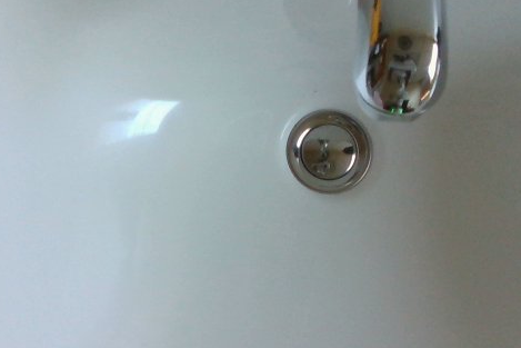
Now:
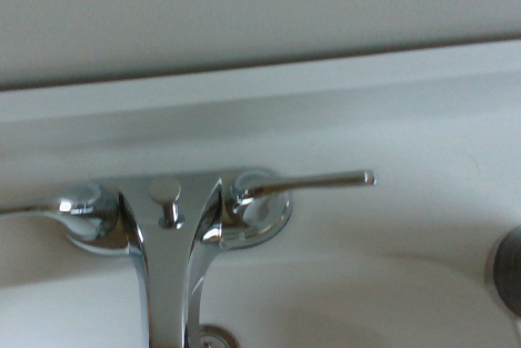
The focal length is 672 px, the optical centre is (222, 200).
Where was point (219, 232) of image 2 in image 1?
out of view
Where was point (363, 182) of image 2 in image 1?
out of view
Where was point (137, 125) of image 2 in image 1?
out of view
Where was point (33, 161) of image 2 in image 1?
out of view
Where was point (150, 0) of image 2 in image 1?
out of view
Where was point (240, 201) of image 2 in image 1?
out of view
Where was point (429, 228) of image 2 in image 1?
out of view
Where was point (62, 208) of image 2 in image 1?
out of view
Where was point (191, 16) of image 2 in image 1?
out of view
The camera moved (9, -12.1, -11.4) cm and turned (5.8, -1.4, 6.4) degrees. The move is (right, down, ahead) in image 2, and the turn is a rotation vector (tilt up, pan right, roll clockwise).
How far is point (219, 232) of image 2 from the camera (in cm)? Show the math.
Match in image 1: out of view, so can't triangulate
Estimated depth ≈ 39.9 cm
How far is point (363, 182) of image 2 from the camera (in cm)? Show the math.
Match in image 1: out of view, so can't triangulate
Estimated depth ≈ 34.5 cm
